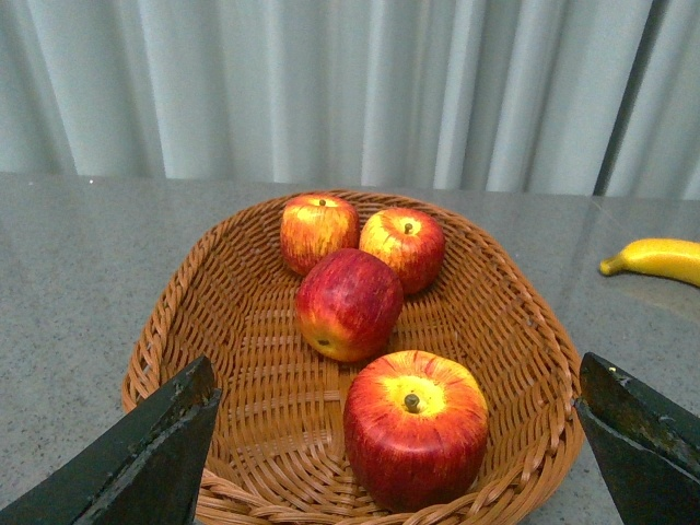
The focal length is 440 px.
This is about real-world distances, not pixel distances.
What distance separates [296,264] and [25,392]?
0.207m

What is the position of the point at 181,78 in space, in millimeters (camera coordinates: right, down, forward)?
(-230, -260, 591)

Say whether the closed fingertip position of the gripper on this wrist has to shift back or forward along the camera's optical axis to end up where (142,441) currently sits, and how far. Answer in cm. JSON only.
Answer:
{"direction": "back", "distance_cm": 3.1}

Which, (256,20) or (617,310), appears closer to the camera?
(617,310)

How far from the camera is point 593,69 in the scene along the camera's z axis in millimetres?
571

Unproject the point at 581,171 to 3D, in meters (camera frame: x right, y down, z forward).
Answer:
(0.339, -0.143, 0.633)

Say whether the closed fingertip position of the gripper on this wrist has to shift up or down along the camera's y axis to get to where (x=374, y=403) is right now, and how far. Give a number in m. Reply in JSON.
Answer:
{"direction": "down", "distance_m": 0.037}

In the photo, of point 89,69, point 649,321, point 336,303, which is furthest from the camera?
point 89,69

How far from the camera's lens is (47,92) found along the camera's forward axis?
629mm

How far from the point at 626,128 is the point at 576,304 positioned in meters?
0.362

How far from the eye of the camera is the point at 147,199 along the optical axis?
0.586 meters

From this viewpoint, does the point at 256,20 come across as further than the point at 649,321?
Yes

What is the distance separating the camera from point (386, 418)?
18.4 centimetres

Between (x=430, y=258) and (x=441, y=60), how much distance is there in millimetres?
368

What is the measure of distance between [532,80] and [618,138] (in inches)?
6.41

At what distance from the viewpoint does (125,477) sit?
0.065m

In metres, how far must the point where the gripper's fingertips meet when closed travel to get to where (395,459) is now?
0.093

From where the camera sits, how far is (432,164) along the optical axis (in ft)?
2.159

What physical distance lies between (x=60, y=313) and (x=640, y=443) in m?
0.408

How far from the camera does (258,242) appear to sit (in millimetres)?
393

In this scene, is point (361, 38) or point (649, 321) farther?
point (361, 38)

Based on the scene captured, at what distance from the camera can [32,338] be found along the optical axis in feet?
1.093

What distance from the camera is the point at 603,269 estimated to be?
43.8 centimetres

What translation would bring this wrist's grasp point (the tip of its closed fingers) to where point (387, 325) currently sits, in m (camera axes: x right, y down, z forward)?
(0.015, 0.014, 0.175)

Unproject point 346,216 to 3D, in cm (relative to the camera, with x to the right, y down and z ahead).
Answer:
(-0.3, -4.4, 36.3)

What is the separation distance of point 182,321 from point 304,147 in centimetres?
44.2

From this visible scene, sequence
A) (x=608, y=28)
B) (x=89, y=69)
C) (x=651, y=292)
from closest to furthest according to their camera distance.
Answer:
(x=651, y=292) → (x=608, y=28) → (x=89, y=69)
